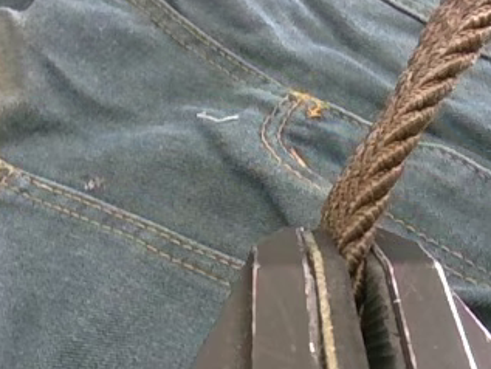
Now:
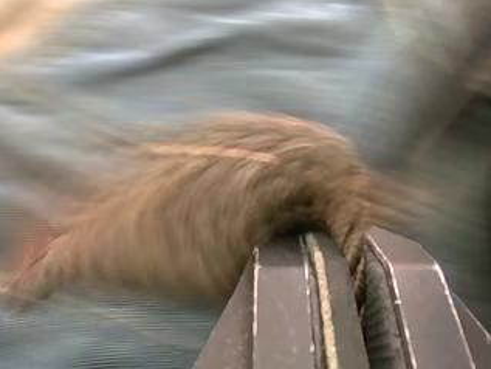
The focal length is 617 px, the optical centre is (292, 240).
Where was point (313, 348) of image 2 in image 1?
moved
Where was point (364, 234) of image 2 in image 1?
moved
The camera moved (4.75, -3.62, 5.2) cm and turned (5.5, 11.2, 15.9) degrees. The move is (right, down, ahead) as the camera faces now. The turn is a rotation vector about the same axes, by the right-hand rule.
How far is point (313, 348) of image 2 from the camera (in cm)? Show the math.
Same point in image 1: it moved, so can't triangulate
Depth ≈ 6.5 cm
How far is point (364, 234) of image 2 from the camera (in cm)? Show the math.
Same point in image 1: it moved, so can't triangulate
Depth ≈ 8.3 cm
